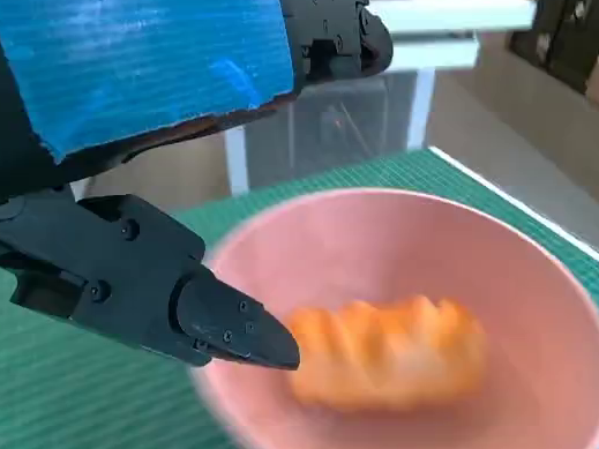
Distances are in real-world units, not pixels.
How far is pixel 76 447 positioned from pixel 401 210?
0.237 m

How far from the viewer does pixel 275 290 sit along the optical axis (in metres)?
0.267

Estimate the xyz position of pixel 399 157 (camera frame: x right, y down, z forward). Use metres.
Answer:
(0.119, -0.080, 0.537)

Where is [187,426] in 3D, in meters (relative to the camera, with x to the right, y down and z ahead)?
(-0.066, 0.120, 0.267)

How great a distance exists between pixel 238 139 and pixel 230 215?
0.896m

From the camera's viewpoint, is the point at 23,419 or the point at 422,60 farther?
the point at 422,60

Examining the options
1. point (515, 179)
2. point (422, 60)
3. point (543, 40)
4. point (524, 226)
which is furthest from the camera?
point (543, 40)

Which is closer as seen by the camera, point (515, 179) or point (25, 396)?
point (25, 396)

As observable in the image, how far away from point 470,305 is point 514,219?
20.6cm

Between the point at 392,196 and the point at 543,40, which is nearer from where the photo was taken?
the point at 392,196

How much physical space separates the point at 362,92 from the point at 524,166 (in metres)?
1.026

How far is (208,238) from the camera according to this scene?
411mm

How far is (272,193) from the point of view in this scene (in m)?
0.473

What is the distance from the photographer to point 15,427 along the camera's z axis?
26.6cm

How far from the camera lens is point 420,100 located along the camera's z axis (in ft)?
3.827

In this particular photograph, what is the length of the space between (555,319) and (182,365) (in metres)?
0.226

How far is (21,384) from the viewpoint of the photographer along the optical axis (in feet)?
0.947

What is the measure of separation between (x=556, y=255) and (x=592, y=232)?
136.6cm

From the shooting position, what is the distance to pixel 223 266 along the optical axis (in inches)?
9.31

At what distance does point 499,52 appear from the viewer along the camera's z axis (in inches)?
118.21

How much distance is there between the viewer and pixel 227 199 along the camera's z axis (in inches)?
18.20

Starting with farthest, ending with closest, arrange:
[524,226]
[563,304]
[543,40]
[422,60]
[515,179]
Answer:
[543,40]
[515,179]
[422,60]
[524,226]
[563,304]

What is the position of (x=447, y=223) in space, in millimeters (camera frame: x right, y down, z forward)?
(91, -1, 278)
